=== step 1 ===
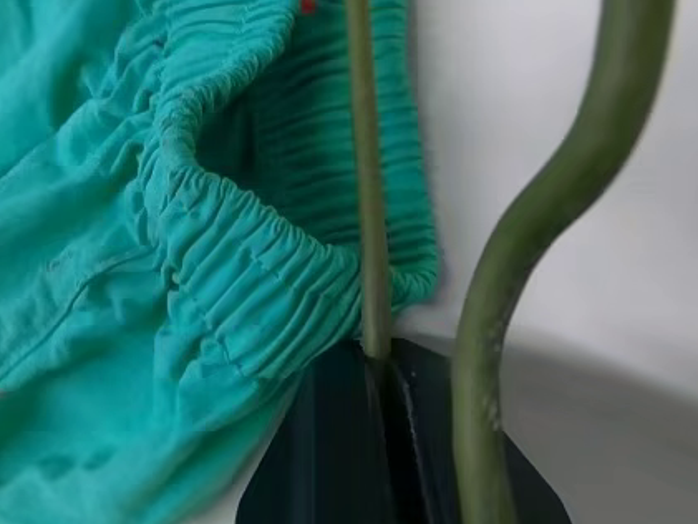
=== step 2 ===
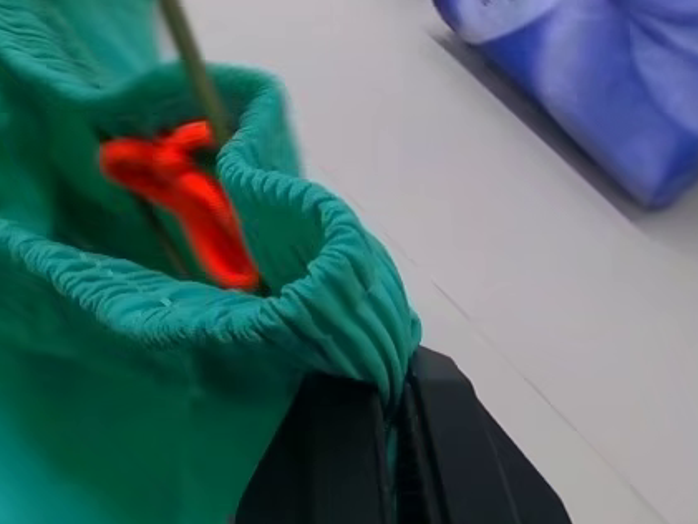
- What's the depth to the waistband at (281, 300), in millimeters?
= 72
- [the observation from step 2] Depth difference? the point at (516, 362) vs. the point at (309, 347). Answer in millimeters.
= 236
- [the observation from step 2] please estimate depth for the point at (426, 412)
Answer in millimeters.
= 72
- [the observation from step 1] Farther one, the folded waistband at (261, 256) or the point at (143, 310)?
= point at (143, 310)
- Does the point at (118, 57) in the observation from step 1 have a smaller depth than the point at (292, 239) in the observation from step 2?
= No
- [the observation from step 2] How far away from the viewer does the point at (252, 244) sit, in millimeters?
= 95
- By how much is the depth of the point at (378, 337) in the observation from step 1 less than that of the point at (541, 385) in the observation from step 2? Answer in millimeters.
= 227
